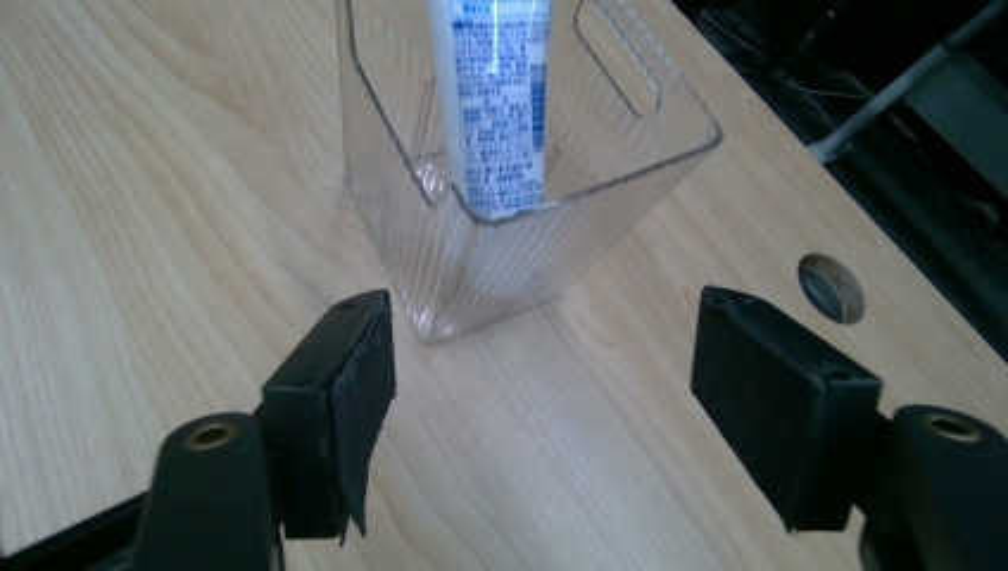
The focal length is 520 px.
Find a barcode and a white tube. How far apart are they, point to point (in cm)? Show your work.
Barcode: pixel (536, 70), depth ≈ 19.1 cm
White tube: pixel (488, 32), depth ≈ 17.9 cm
Offset in the image plane ≈ 1.9 cm
Depth offset = 19.1 - 17.9 = 1.2 cm
Straight-line distance = sqrt(offset in the image plane^2 + depth offset^2) = sqrt(1.9^2 + 1.2^2) = 2.2 cm
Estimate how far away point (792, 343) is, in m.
0.075
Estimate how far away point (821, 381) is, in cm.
6.6
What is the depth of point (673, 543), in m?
0.218
